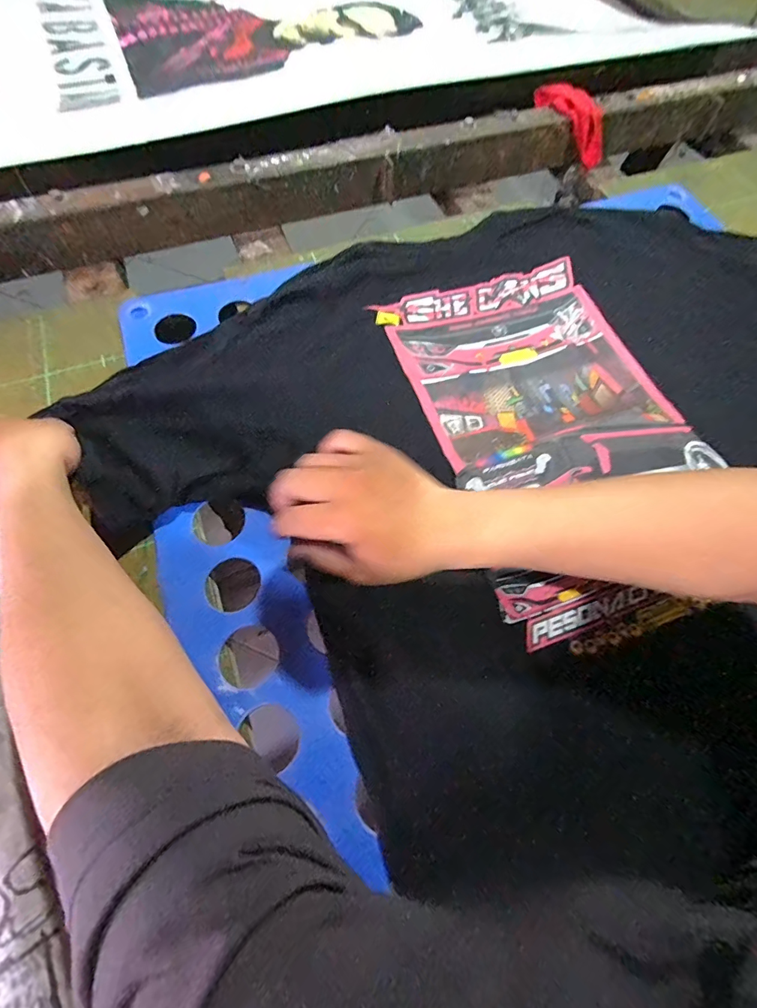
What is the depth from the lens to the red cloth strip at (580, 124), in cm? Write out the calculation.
Edge pixels: (539, 86), (600, 163)
Real size across the view ≈ 13.0 cm
Apparent size = sqrt((600 - 539)^2 + (163 - 86)^2) = 98 px
Focal length ≈ 430 px
Distance = focal length * real size / apparent size = 430 * 13.0 / 98 = 57.0 cm
